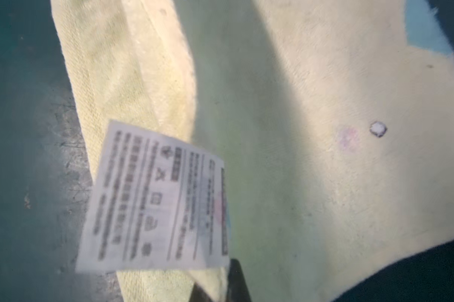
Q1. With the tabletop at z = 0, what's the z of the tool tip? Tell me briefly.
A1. The tips are 2.5in up.

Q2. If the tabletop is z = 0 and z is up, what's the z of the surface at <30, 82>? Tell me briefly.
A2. It's 0.0in up.

